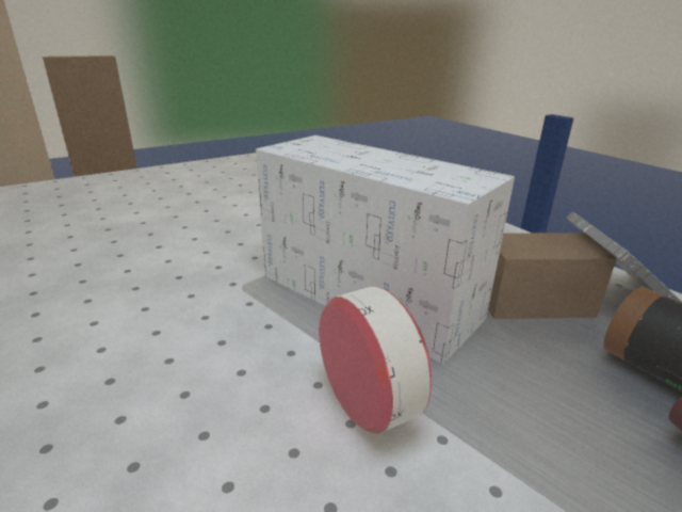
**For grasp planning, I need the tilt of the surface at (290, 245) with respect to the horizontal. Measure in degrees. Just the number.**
90

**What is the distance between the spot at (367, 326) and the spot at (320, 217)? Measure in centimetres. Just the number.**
14.8

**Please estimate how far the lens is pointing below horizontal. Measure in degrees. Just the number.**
27

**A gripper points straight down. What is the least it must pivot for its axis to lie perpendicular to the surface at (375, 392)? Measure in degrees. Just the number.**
89

